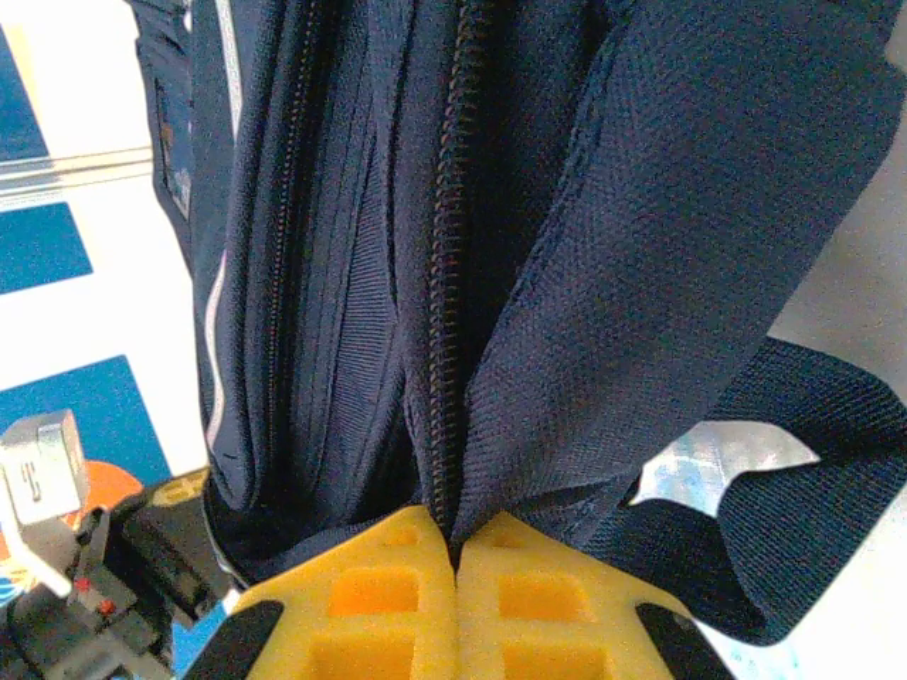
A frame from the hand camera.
1. To set a sponge in the opposite half of the image from the dark strap @ (x=794, y=483), should the robot put it in the left or right half?
(1) left
(2) right
1
2. Which way do you tap the zipper track @ (x=445, y=282), left or right in this view, to close the gap between it and the dark strap @ (x=794, y=483)?
(1) right
(2) left
1
